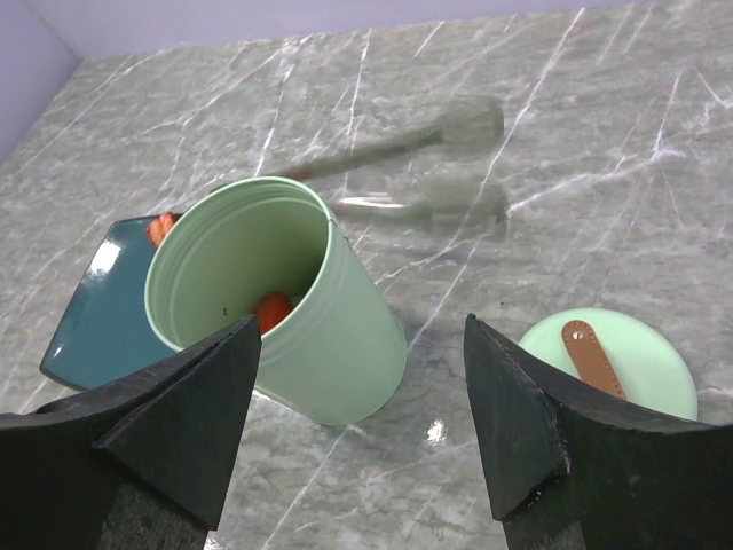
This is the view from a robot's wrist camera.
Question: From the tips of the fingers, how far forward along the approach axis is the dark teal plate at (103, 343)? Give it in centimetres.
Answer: 13.2 centimetres

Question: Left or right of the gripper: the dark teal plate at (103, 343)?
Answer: Left

